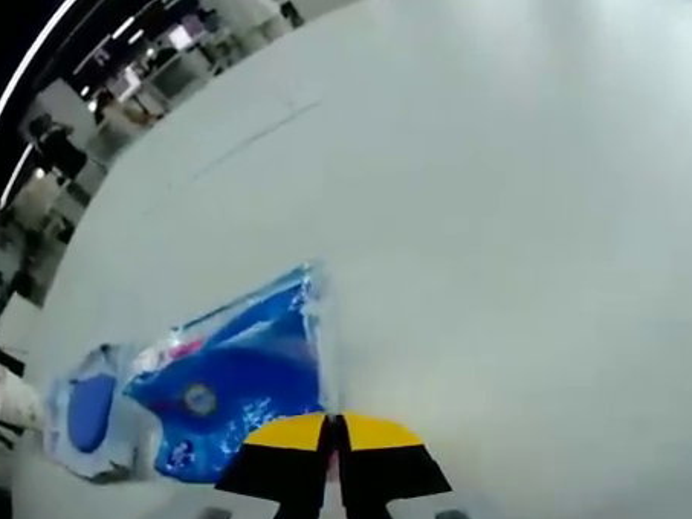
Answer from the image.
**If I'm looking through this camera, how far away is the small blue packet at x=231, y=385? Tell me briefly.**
Close to 143 millimetres.

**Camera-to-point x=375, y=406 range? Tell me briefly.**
Looks like 128 millimetres.

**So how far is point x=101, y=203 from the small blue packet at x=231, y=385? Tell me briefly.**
Around 757 millimetres, point to point.

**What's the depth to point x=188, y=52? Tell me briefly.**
Estimated at 1930 millimetres.

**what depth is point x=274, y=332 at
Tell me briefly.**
Approximately 129 millimetres.

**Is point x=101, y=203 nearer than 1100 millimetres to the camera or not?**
yes

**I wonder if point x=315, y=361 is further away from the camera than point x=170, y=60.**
no

